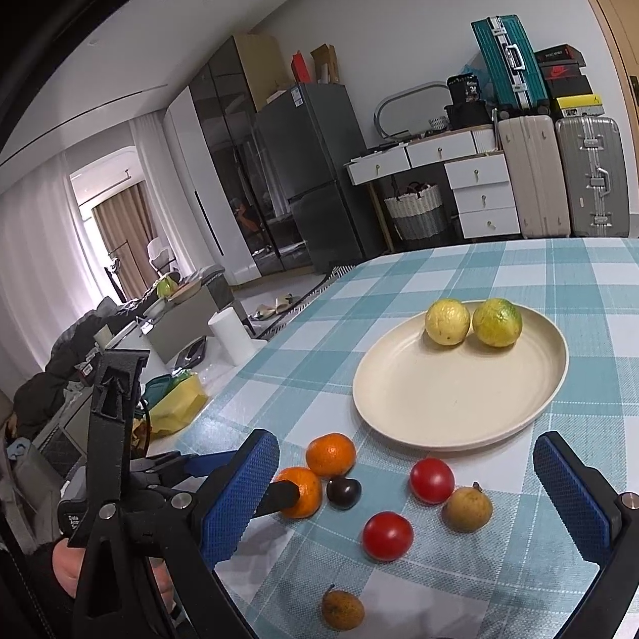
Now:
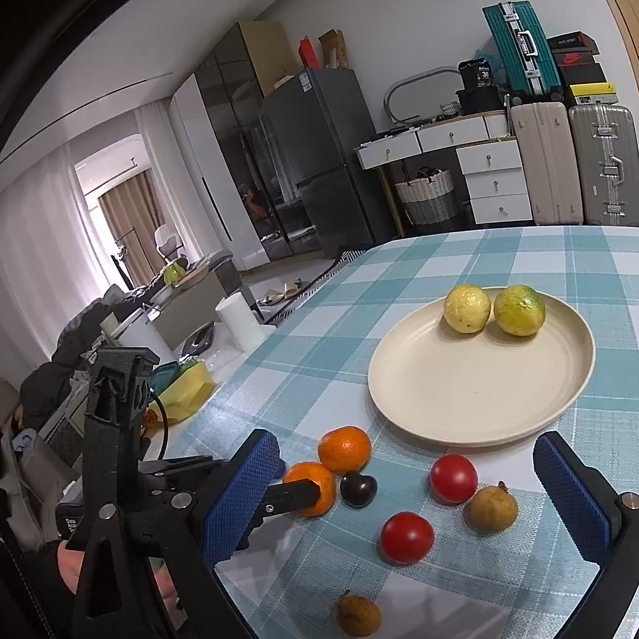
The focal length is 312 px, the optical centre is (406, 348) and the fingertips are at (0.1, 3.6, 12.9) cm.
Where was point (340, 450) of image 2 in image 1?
[326, 455]
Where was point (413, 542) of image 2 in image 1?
[392, 540]
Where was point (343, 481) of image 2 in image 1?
[329, 484]
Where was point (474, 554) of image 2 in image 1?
[452, 551]
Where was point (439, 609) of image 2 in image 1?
[420, 604]
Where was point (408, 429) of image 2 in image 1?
[390, 436]
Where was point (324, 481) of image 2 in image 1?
[311, 485]
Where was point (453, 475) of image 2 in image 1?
[430, 477]
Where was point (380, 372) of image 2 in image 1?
[365, 383]
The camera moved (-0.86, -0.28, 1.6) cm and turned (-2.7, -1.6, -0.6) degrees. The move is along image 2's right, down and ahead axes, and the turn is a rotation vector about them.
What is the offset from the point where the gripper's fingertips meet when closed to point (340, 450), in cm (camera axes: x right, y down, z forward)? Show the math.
In image 1: (326, 455)
Lens distortion: too large to triangulate
Depth ≈ 21.5 cm
Right of the camera ≈ -4.8 cm
Down from the camera ≈ 7.4 cm
From the fingertips = (right, down, depth) − fingertips = (-4.8, 7.4, 21.5) − (0.1, 3.6, 12.9) = (-4.9, 3.8, 8.6) cm
Between the fingers? no
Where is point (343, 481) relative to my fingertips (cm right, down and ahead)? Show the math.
In image 1: (329, 484)
Lens distortion: too large to triangulate
Depth ≈ 20.5 cm
Right of the camera ≈ -4.5 cm
Down from the camera ≈ 9.4 cm
From the fingertips = (right, down, depth) − fingertips = (-4.5, 9.4, 20.5) − (0.1, 3.6, 12.9) = (-4.6, 5.8, 7.6) cm
Between the fingers? no
